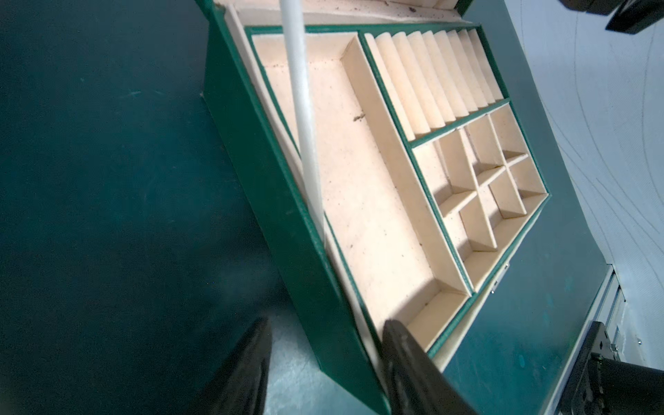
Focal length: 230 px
### Self-check: in my camera frame, up or down to aim at the jewelry box at (266, 179)?
Up.

### Where does the jewelry box at (266, 179) sit laterally compared with the fingertips in millimeters?
Left 27 mm.

### How far must the end effector move forward until its tips are level with the jewelry box at (266, 179) in millimeters?
About 30 mm.

